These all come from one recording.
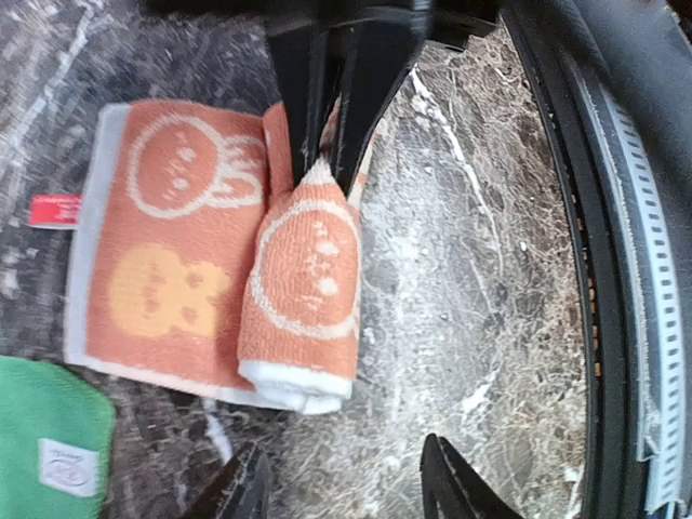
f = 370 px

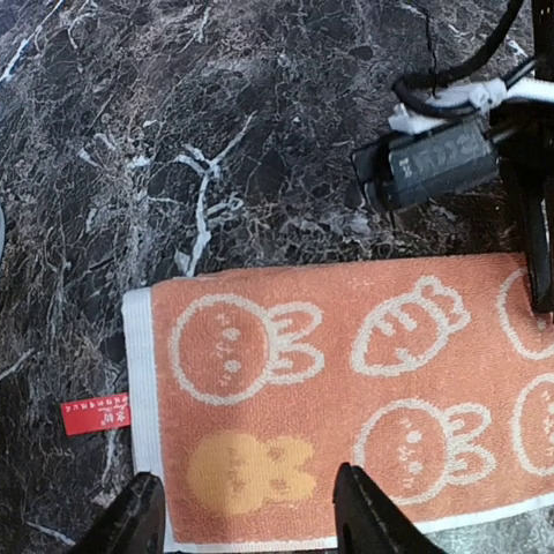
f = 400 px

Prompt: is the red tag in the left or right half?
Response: left

